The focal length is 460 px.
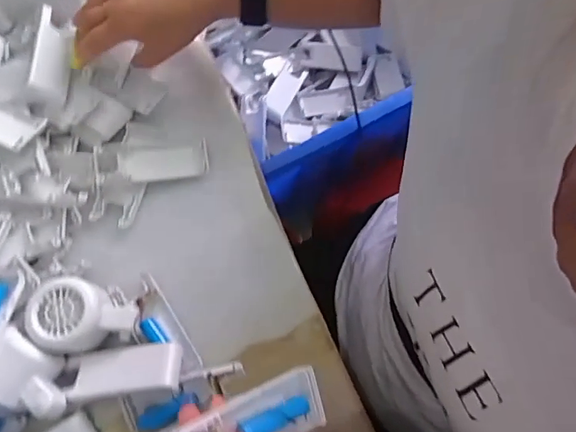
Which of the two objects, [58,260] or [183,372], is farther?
[58,260]

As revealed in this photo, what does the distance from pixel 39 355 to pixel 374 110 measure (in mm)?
425

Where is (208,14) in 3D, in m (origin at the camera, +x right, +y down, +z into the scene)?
(-0.075, -0.188, 0.428)

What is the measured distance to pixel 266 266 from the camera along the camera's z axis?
1.439ft

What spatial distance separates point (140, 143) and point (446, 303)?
323mm

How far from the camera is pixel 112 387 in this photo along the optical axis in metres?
0.362

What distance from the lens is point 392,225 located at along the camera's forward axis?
1.751ft

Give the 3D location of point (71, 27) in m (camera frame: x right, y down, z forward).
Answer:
(-0.224, -0.195, 0.472)

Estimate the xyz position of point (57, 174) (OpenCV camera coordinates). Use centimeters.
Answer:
(-21.9, -3.9, 43.6)

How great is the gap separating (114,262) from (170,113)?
0.529 ft

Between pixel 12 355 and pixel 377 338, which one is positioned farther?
pixel 377 338

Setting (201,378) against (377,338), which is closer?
(201,378)

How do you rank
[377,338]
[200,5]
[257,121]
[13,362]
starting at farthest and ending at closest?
[257,121]
[377,338]
[200,5]
[13,362]

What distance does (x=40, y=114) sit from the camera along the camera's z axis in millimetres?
450

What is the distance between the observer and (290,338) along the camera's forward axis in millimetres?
413

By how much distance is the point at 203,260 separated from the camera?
0.432 meters

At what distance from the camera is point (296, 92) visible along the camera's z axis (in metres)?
0.707

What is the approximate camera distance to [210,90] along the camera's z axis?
0.491m

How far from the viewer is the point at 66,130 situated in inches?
17.99

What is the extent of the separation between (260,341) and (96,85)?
310 millimetres

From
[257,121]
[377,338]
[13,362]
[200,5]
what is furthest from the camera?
[257,121]

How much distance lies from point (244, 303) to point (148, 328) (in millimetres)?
87

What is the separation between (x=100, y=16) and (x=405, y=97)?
346 millimetres
